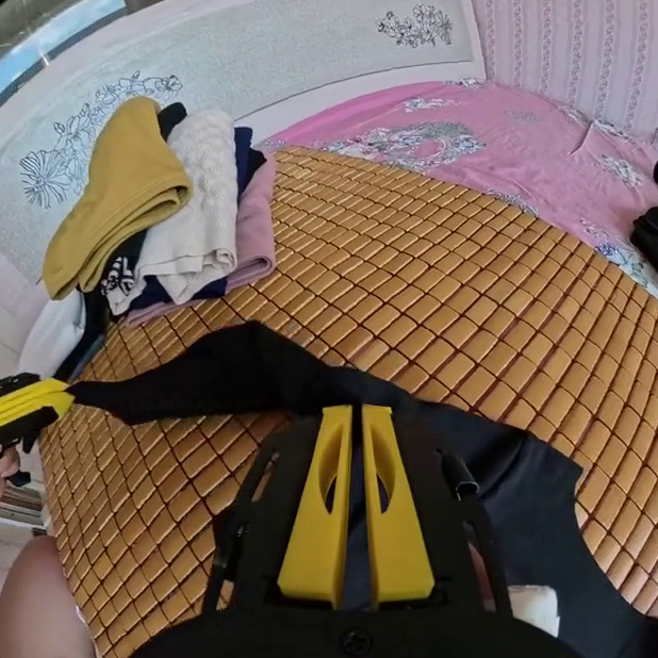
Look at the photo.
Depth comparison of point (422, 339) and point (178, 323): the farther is point (178, 323).
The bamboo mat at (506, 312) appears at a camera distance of 28.9 cm.
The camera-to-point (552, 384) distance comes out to 23.1 cm.
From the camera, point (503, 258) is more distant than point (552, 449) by 14.8 cm.
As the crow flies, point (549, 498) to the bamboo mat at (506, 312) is 19.2 cm.
